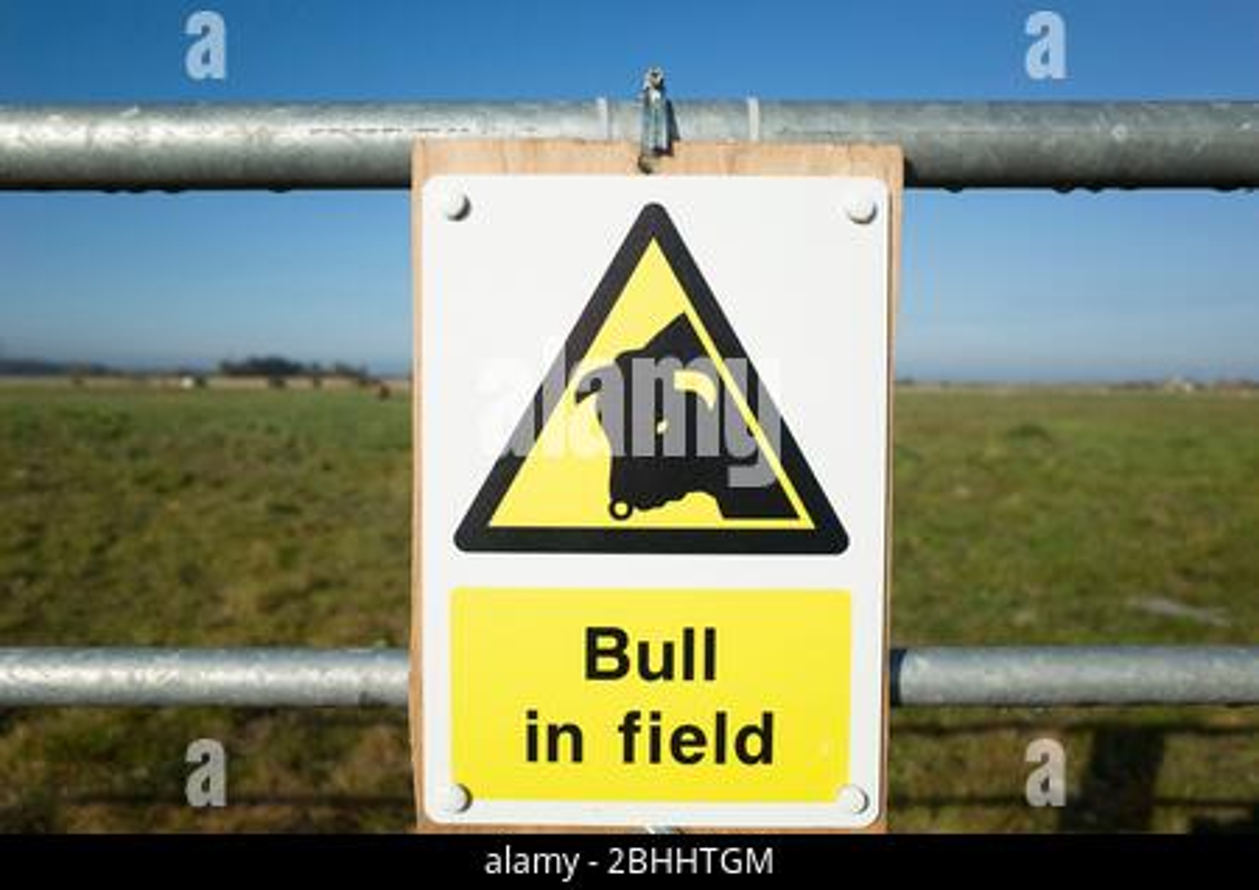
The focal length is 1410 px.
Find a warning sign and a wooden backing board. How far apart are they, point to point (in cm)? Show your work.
Warning sign: at (653, 482), depth: about 63.6 cm
Wooden backing board: at (628, 163), depth: about 63.3 cm
Gap across the image: about 14.4 cm
Depth gap = 63.6 - 63.3 = 0.3 cm
Straight-line distance = sqrt(gap across the image^2 + depth gap^2) = sqrt(14.4^2 + 0.3^2) = 14.4 cm
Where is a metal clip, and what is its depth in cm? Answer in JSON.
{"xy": [653, 121], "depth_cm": 62.6}
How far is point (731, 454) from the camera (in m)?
0.637
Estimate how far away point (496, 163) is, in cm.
63.6
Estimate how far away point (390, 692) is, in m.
0.650
